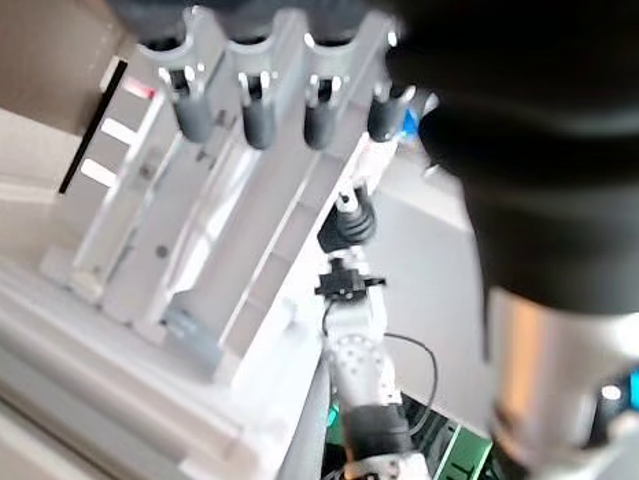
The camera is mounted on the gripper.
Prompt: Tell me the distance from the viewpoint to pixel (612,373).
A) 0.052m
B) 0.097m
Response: B

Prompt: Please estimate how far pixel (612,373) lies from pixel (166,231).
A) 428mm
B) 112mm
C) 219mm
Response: C

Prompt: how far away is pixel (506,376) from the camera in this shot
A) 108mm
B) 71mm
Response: A

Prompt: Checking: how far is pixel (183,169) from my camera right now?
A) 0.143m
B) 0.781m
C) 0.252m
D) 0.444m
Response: C

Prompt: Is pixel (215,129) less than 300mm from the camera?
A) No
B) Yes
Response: B

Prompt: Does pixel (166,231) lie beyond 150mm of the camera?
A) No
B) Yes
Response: B

